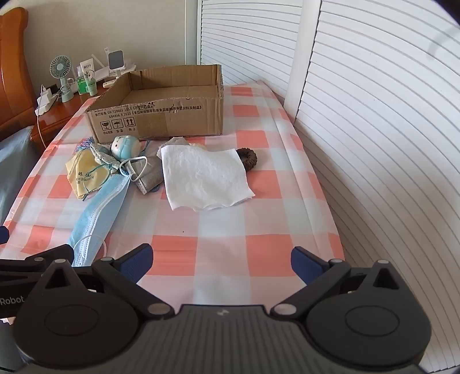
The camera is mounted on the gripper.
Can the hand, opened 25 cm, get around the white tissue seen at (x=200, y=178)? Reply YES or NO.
YES
